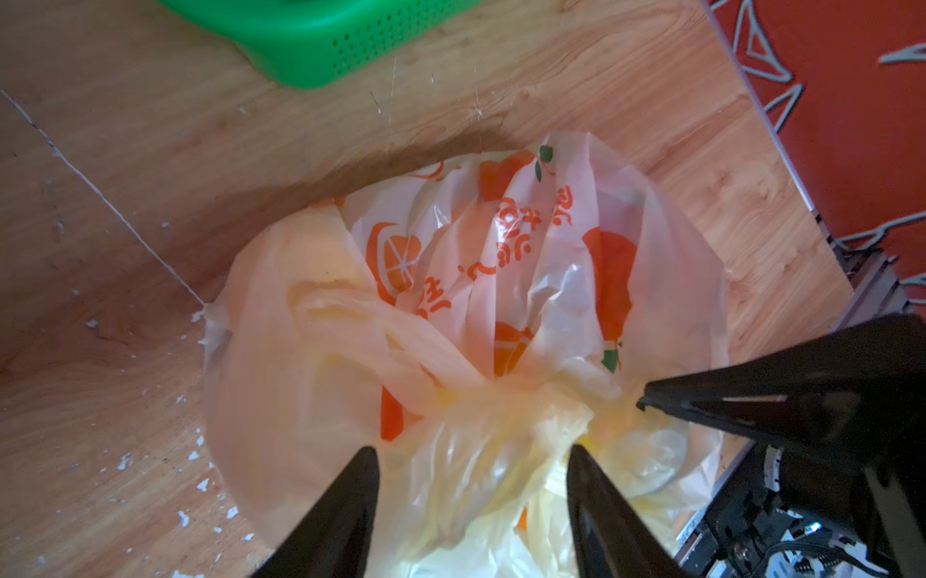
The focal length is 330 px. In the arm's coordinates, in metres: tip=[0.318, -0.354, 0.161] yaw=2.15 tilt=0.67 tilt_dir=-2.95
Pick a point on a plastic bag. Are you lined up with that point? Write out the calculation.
Plastic bag: at (451, 320)
Spot straight below the gripper: (408, 386)
Offset right in the image ≈ 0.007 m
Offset up in the image ≈ 0.041 m
Image right, in the arm's axes = (cos(yaw), sin(yaw)) = (cos(2.15), sin(2.15)) = (-0.547, 0.837)
Image up, in the arm's axes = (-sin(yaw), cos(yaw)) = (-0.837, -0.547)
Move = offset right × image right + offset up × image up = 0.007 × (-0.547, 0.837) + 0.041 × (-0.837, -0.547) = (-0.038, -0.017) m
New position = tip + move = (0.318, -0.354) + (-0.038, -0.017) = (0.280, -0.371) m
Length of the move = √((-0.038)² + (-0.017)²) = 0.042 m
Lined up (within 0.02 m)? 0.042 ≥ 0.02, so no
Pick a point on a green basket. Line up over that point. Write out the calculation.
Green basket: at (306, 43)
Spot straight below the gripper: (408, 386)
Offset right in the image ≈ -0.060 m
Offset up in the image ≈ 0.154 m
Image right, in the arm's axes = (cos(yaw), sin(yaw)) = (cos(2.15), sin(2.15)) = (-0.547, 0.837)
Image up, in the arm's axes = (-sin(yaw), cos(yaw)) = (-0.837, -0.547)
Move = offset right × image right + offset up × image up = -0.060 × (-0.547, 0.837) + 0.154 × (-0.837, -0.547) = (-0.096, -0.134) m
New position = tip + move = (0.318, -0.354) + (-0.096, -0.134) = (0.222, -0.488) m
Length of the move = √((-0.096)² + (-0.134)²) = 0.165 m
Lined up before the move (within 0.02 m)? 0.165 ≥ 0.02, so no
